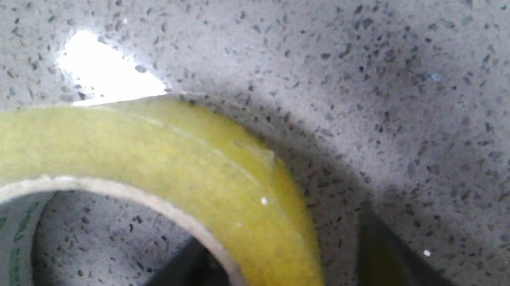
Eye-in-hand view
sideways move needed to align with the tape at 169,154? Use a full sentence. The left-right offset of the tape at 169,154 with respect to the end effector is 0.025 meters left.
